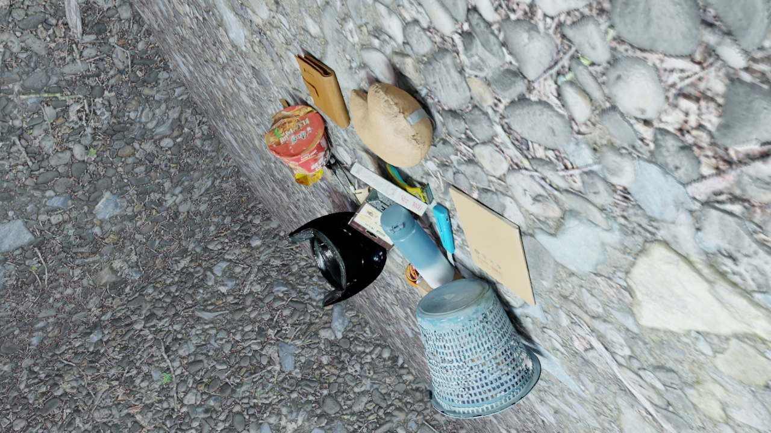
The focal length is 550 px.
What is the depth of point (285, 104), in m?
1.363
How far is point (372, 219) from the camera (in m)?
1.143
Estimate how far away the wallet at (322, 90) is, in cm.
105.0
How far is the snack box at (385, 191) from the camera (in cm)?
106.7
